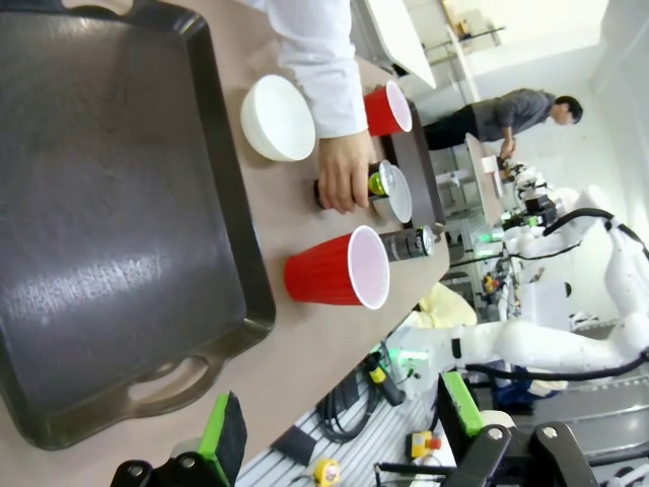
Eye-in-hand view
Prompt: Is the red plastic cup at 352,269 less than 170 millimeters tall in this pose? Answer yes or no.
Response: Yes.

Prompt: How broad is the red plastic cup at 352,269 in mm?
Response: About 77 millimeters.

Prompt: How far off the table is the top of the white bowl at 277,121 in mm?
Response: About 50 millimeters.

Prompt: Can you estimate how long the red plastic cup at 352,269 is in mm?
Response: About 125 millimeters.

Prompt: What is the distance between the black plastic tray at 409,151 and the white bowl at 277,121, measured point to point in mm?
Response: About 619 millimeters.

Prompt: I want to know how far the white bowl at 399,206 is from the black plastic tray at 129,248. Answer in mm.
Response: About 518 millimeters.

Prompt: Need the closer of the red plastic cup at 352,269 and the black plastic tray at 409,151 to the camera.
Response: The red plastic cup.

